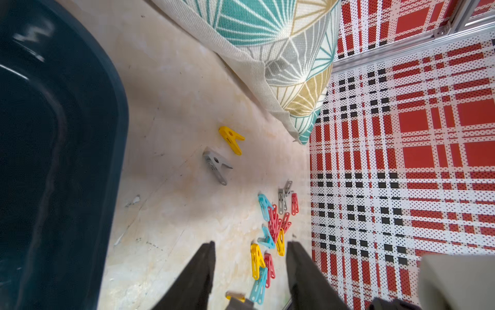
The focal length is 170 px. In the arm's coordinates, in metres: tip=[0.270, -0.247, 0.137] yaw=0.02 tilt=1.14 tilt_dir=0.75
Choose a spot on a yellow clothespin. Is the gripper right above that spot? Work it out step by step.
Yellow clothespin: at (256, 256)
Spot straight below the gripper: (250, 251)
Gap right in the image ≈ 0.205 m
Gap up in the image ≈ -0.082 m
Image right, in the arm's axes = (cos(yaw), sin(yaw)) = (cos(0.02), sin(0.02)) = (1.000, 0.020)
Image up, in the arm's axes = (-sin(yaw), cos(yaw)) = (-0.020, 1.000)
Move = gap right * image right + gap up * image up = 0.205 * (1.000, 0.020) + (-0.082) * (-0.020, 1.000) = (0.207, -0.078) m
Target = tip + move = (0.270, -0.247) + (0.207, -0.078) = (0.477, -0.325) m
Distance to move = sqrt(0.207^2 + (-0.078)^2) = 0.221 m
Lined up (within 0.02 m)? 0.221 >= 0.02, so no
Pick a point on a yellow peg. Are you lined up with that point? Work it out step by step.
Yellow peg: at (281, 246)
Spot straight below the gripper: (250, 251)
Gap right in the image ≈ 0.314 m
Gap up in the image ≈ -0.092 m (measured parallel to the ground, though from here the point appears above the landing spot)
Image right, in the arm's axes = (cos(yaw), sin(yaw)) = (cos(0.02), sin(0.02)) = (1.000, 0.020)
Image up, in the arm's axes = (-sin(yaw), cos(yaw)) = (-0.020, 1.000)
Move = gap right * image right + gap up * image up = 0.314 * (1.000, 0.020) + (-0.092) * (-0.020, 1.000) = (0.316, -0.086) m
Target = tip + move = (0.270, -0.247) + (0.316, -0.086) = (0.586, -0.333) m
Distance to move = sqrt(0.316^2 + (-0.086)^2) = 0.327 m
Lined up (within 0.02 m)? 0.327 >= 0.02, so no
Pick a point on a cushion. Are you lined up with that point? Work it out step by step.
Cushion: at (274, 39)
Spot straight below the gripper: (250, 251)
Gap right in the image ≈ 0.049 m
Gap up in the image ≈ 0.163 m
Image right, in the arm's axes = (cos(yaw), sin(yaw)) = (cos(0.02), sin(0.02)) = (1.000, 0.020)
Image up, in the arm's axes = (-sin(yaw), cos(yaw)) = (-0.020, 1.000)
Move = gap right * image right + gap up * image up = 0.049 * (1.000, 0.020) + 0.163 * (-0.020, 1.000) = (0.046, 0.164) m
Target = tip + move = (0.270, -0.247) + (0.046, 0.164) = (0.316, -0.083) m
Distance to move = sqrt(0.046^2 + 0.164^2) = 0.170 m
Lined up (within 0.02 m)? 0.170 >= 0.02, so no
